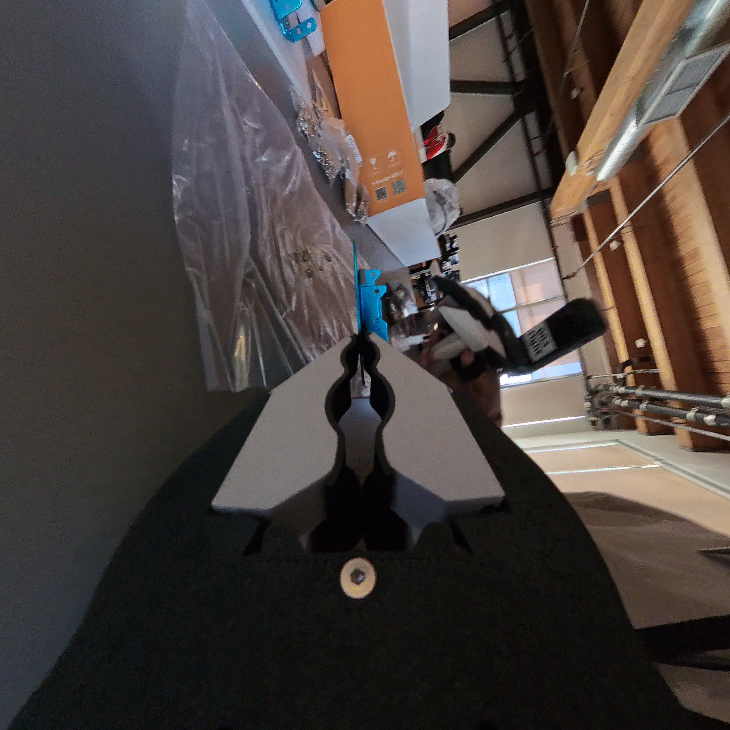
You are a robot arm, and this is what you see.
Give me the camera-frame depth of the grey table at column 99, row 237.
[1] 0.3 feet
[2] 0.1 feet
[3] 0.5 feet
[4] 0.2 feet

1

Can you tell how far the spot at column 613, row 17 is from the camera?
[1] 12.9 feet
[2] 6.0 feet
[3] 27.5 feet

1

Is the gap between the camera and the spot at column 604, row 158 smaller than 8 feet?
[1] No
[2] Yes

1

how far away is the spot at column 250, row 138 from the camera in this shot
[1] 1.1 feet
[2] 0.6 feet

2

